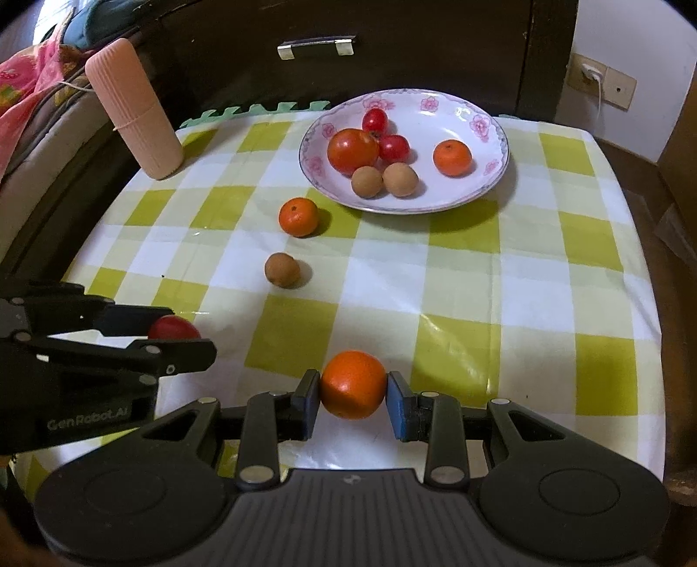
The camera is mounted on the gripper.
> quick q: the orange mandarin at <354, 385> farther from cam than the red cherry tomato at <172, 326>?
No.
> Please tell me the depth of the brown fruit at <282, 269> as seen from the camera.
Approx. 22.7 centimeters.
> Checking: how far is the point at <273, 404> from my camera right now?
Approx. 9.1 centimeters.
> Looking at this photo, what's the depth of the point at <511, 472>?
Approx. 5.4 centimeters.
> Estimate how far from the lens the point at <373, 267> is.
Approx. 23.9 centimeters.
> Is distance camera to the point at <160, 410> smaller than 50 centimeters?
Yes.
